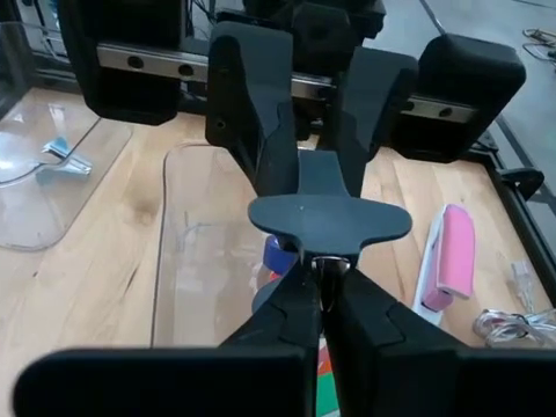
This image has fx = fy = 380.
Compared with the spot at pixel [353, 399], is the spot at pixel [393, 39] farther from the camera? yes
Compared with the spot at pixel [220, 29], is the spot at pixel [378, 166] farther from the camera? yes
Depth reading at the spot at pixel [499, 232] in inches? 20.0 inches
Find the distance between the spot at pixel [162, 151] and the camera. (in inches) 19.9 inches
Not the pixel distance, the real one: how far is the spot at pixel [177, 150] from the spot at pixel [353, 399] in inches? 18.7 inches
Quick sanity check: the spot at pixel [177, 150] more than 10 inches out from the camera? yes
